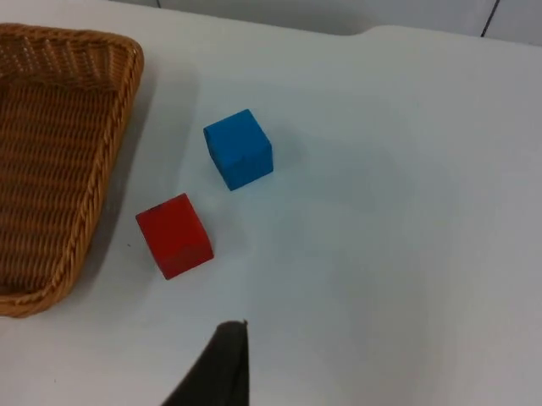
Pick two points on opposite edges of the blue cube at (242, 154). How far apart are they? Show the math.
Physical span: about 6.6 cm
Edges: (225, 118), (255, 179)
Span in the image = sqrt((255 - 225)^2 + (179 - 118)^2) = 68 px
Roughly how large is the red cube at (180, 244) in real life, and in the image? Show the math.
Physical span: about 6.4 cm
Edges: (160, 204), (191, 267)
Span in the image = sqrt((191 - 160)^2 + (267 - 204)^2) = 70 px
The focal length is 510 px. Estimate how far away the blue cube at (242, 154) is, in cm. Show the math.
Depth = focal length * physical span / span in the image = 510 * 6.6 / 68 = 49.5 cm
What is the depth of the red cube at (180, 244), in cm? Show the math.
Depth = focal length * physical span / span in the image = 510 * 6.4 / 70 = 46.6 cm
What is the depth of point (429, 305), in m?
0.457
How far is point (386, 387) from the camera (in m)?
0.428
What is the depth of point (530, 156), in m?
0.519
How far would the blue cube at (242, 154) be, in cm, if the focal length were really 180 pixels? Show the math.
Depth = focal length * physical span / span in the image = 180 * 6.6 / 68 = 17.5 cm
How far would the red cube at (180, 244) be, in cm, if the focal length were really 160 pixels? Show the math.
Depth = focal length * physical span / span in the image = 160 * 6.4 / 70 = 14.6 cm
